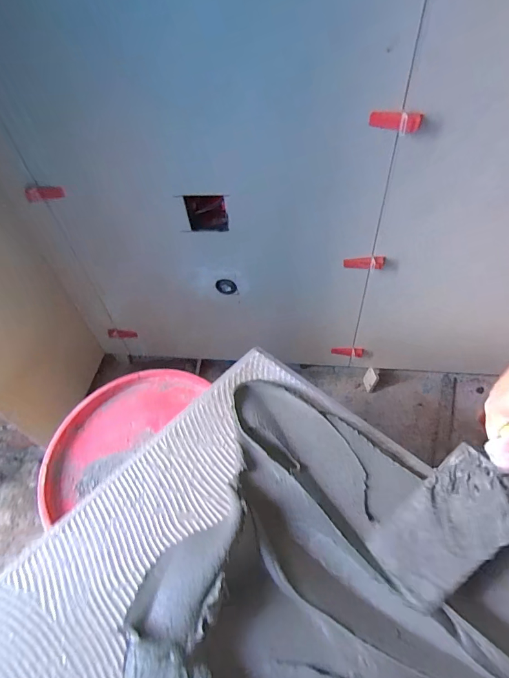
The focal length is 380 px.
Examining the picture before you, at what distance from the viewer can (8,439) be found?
86.9 centimetres

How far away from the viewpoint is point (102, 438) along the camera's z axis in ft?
2.024

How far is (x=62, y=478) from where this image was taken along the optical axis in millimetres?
573

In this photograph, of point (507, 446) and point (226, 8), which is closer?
point (507, 446)

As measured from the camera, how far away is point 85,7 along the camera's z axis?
19.01 inches

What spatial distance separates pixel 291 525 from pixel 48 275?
72.2 centimetres

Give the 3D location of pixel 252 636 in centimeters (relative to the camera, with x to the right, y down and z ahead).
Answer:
(-0.2, 33.5, 42.8)

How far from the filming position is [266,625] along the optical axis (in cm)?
43.4

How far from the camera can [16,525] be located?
0.852m

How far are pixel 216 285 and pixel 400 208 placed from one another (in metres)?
0.386

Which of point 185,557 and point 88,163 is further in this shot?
point 88,163

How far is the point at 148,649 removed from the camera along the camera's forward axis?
15.31 inches

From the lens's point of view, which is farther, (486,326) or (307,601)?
(486,326)

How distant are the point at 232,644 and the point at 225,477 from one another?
182 mm

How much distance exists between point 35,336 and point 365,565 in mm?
802

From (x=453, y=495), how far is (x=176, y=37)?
70.1cm

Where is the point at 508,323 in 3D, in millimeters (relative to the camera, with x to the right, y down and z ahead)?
(496, -30, 745)

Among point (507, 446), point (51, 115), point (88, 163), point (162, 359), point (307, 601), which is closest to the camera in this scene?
point (507, 446)

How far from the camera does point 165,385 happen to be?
0.668 metres

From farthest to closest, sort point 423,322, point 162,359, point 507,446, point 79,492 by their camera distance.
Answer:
point 162,359
point 423,322
point 79,492
point 507,446

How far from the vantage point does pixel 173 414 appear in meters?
0.642

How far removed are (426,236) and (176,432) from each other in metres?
0.538

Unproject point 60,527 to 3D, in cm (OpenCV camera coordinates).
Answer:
(-25.8, 25.1, 50.6)
